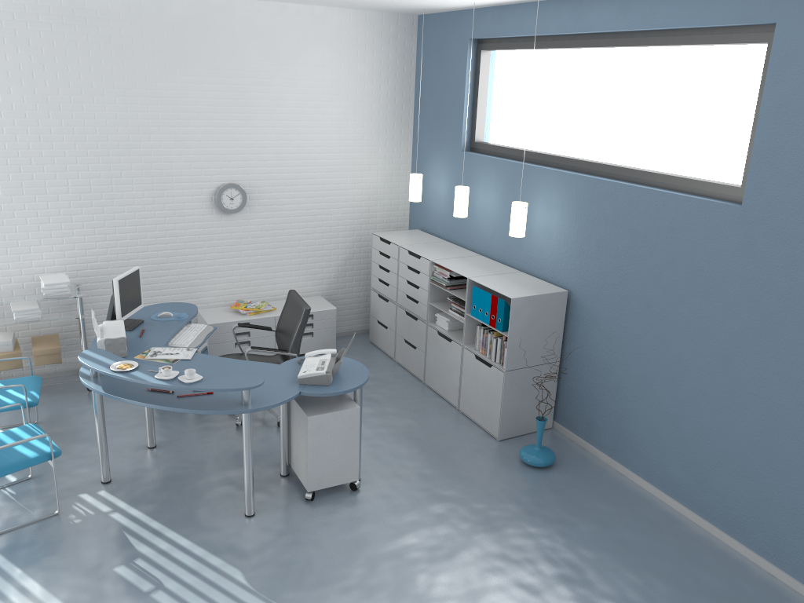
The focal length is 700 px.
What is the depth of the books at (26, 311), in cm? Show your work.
Edges: (12, 310), (41, 311)
Physical size ≈ 23.6 cm
Apparent size = √((41 − 12)² + (311 − 310)²) = 29 px
Distance from the camera = focal length × physical size ÷ apparent size = 700 × 23.6 ÷ 29 = 569.7 cm
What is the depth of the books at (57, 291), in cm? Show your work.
Edges: (42, 292), (70, 291)
Physical size ≈ 23.3 cm
Apparent size = √((70 − 42)² + (292 − 291)²) = 28 px
Distance from the camera = focal length × physical size ÷ apparent size = 700 × 23.3 ÷ 28 = 582.5 cm
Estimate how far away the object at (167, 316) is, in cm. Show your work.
Edges: (150, 316), (188, 316)
Physical size ≈ 29.2 cm
Apparent size = 188 − 150 = 38 px
Distance from the camera = focal length × physical size ÷ apparent size = 700 × 29.2 ÷ 38 = 537.9 cm
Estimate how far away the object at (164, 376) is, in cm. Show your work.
Edges: (154, 375), (178, 374)
Physical size ≈ 14.2 cm
Apparent size = √((178 − 154)² + (375 − 374)²) = 24 px
Distance from the camera = focal length × physical size ÷ apparent size = 700 × 14.2 ÷ 24 = 414.2 cm
